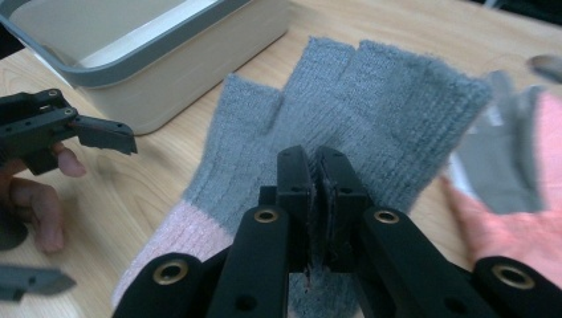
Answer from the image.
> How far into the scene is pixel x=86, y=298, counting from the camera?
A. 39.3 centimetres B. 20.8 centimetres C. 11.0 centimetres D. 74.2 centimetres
B
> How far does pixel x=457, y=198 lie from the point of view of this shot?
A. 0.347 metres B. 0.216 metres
B
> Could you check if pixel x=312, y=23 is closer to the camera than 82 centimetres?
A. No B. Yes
B
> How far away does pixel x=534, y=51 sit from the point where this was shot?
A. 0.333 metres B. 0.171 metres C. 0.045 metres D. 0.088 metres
A
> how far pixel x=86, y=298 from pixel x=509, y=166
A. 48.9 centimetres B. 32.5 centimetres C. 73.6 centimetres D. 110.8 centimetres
B
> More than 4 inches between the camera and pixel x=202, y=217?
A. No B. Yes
B
